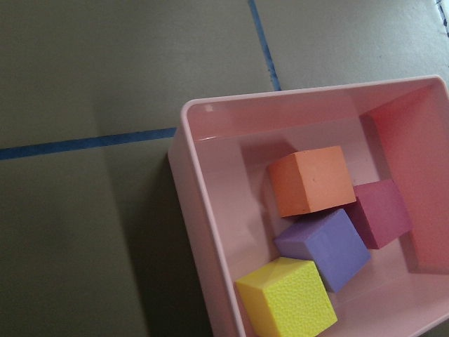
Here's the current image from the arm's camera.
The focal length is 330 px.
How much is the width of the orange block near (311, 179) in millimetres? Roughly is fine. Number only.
83
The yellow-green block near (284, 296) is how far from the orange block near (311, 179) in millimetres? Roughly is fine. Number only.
118
